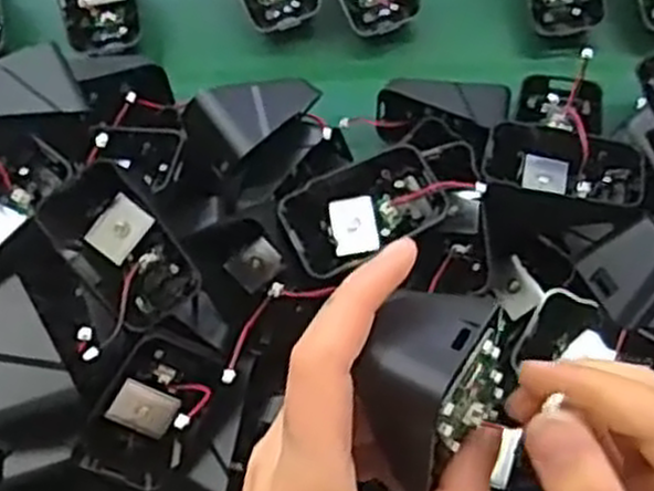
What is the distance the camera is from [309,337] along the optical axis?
25.0 cm

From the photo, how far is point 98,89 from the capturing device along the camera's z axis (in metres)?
0.46

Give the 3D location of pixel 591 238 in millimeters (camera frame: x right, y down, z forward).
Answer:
(120, -3, 383)

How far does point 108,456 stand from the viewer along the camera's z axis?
379mm

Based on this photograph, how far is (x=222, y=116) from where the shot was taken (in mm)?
405

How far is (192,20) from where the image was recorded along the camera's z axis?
1.675 ft

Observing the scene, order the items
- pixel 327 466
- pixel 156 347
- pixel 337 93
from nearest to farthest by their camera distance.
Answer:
1. pixel 327 466
2. pixel 156 347
3. pixel 337 93

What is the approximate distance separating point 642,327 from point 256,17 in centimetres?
26.7

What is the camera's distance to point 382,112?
17.61 inches

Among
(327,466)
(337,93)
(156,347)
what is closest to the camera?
(327,466)

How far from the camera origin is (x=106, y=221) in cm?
38.0

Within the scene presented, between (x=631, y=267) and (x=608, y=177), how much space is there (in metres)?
0.05

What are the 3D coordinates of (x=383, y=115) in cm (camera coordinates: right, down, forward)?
(3.0, -6.8, 44.8)

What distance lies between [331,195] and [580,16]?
0.20m

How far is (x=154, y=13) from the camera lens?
0.51 metres

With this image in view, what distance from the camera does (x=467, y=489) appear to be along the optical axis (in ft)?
0.89

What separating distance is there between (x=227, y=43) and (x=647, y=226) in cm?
27.0

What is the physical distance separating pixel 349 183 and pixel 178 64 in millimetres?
166

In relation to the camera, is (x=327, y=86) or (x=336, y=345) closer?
(x=336, y=345)

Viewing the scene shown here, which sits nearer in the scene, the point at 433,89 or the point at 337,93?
the point at 433,89

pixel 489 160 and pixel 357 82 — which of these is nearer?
pixel 489 160

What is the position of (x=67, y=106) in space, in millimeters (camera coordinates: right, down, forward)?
(-119, -64, 396)

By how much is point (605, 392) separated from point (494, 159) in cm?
15.6
